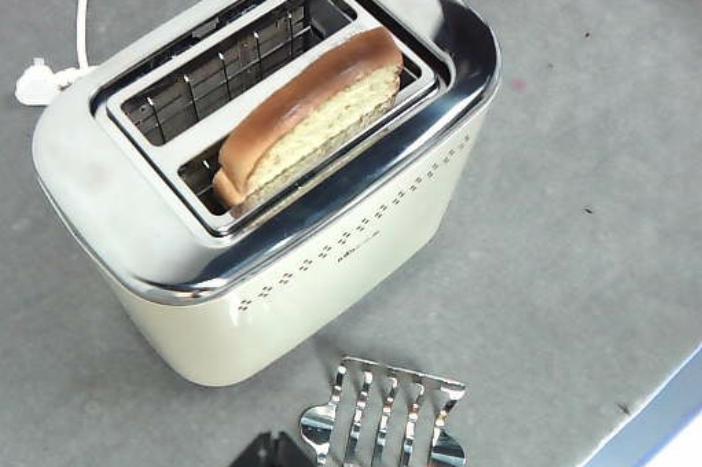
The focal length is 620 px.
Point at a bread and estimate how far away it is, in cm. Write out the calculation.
Location: (346, 88)
Endpoints: (215, 186), (397, 49)
Apparent size = sqrt((397 - 215)**2 + (186 - 49)**2) = 228 px
Physical size ~ 10.6 cm
Depth = focal length * physical size / apparent size = 620 * 10.6 / 228 = 28.8 cm
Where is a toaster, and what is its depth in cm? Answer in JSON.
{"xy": [224, 287], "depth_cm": 29.4}
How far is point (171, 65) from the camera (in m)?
0.346
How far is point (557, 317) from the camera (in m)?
0.478
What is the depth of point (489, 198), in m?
0.518
